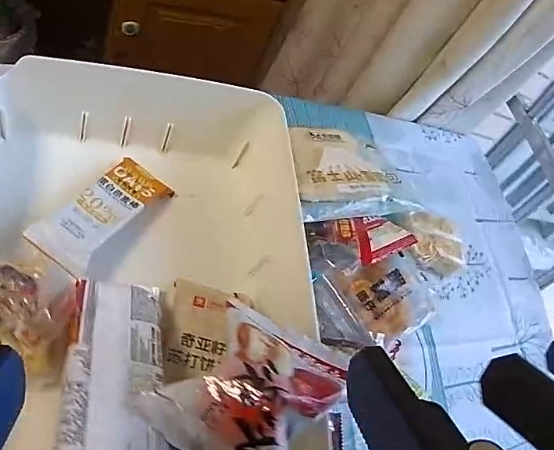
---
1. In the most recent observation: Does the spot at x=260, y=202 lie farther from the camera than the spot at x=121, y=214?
Yes
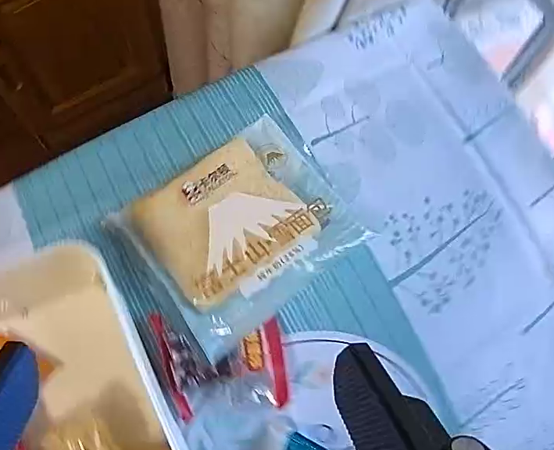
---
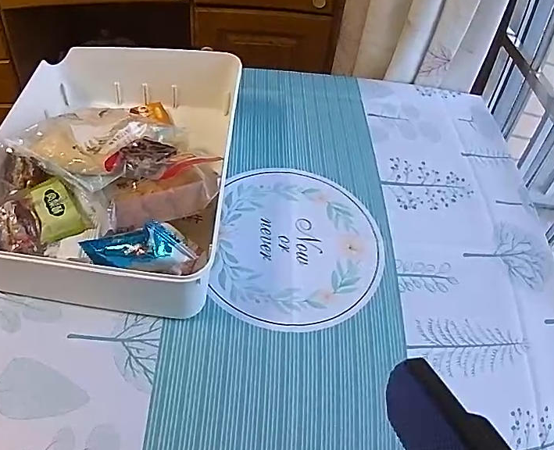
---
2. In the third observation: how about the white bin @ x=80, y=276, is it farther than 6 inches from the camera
Yes
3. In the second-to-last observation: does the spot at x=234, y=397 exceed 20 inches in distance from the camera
No
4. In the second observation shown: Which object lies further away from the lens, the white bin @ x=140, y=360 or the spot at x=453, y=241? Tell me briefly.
The spot at x=453, y=241, it's more distant.
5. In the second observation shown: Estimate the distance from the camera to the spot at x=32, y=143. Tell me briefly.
I'd say 40.9 inches.
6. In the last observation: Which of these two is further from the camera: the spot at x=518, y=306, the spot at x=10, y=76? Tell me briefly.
The spot at x=10, y=76 is deeper.
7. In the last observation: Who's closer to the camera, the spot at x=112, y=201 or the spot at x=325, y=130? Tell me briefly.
Closer: the spot at x=112, y=201
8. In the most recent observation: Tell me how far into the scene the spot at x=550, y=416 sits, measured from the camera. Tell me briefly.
Maybe 16.1 inches.
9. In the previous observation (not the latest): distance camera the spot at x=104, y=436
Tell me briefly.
Looks like 11.0 inches.
